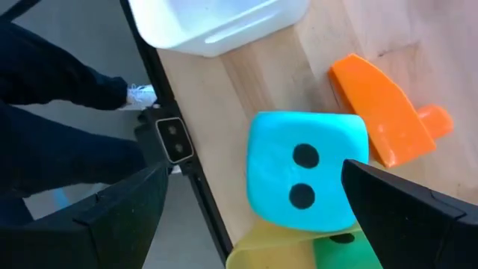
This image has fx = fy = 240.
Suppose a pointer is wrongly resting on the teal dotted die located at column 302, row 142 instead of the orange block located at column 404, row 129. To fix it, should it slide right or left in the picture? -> Right.
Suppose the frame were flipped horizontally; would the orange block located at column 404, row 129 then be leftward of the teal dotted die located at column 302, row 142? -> Yes.
